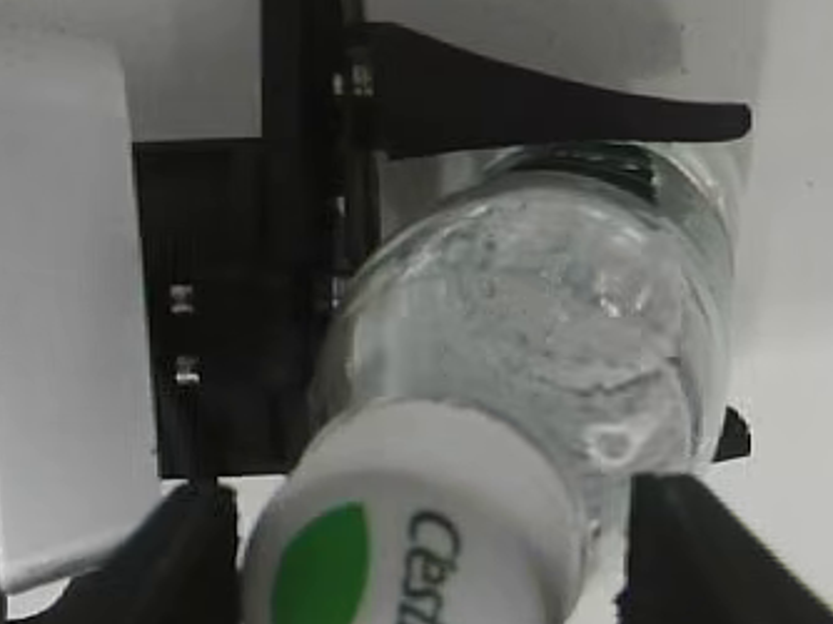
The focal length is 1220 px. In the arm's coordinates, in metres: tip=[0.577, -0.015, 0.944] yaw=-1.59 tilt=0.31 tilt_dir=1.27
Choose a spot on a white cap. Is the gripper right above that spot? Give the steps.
White cap: at (410, 580)
Going straight down, the gripper lands at: (435, 568)
Error right in the image ≈ 0.001 m
Error up in the image ≈ 0.007 m
Image right, in the arm's axes = (cos(yaw), sin(yaw)) = (cos(-1.59), sin(-1.59)) = (-0.019, -1.000)
Image up, in the arm's axes = (-sin(yaw), cos(yaw)) = (1.000, -0.019)
Move = error right * image right + error up * image up = 0.001 * (-0.019, -1.000) + 0.007 * (1.000, -0.019) = (0.007, -0.001) m
New position = tip + move = (0.577, -0.015) + (0.007, -0.001) = (0.584, -0.016) m
Length of the move = sqrt(0.007^2 + (-0.001)^2) = 0.007 m
Lined up (within 0.02 m)? 0.007 < 0.02, so yes
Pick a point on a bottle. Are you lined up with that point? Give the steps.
Bottle: at (527, 355)
Going straight down, the gripper lands at: (435, 568)
Error right in the image ≈ 0.002 m
Error up in the image ≈ 0.011 m
Image right, in the arm's axes = (cos(yaw), sin(yaw)) = (cos(-1.59), sin(-1.59)) = (-0.019, -1.000)
Image up, in the arm's axes = (-sin(yaw), cos(yaw)) = (1.000, -0.019)
Move = error right * image right + error up * image up = 0.002 * (-0.019, -1.000) + 0.011 * (1.000, -0.019) = (0.011, -0.002) m
New position = tip + move = (0.577, -0.015) + (0.011, -0.002) = (0.588, -0.017) m
Length of the move = sqrt(0.011^2 + (-0.002)^2) = 0.011 m
Lined up (within 0.02 m)? 0.011 < 0.02, so yes
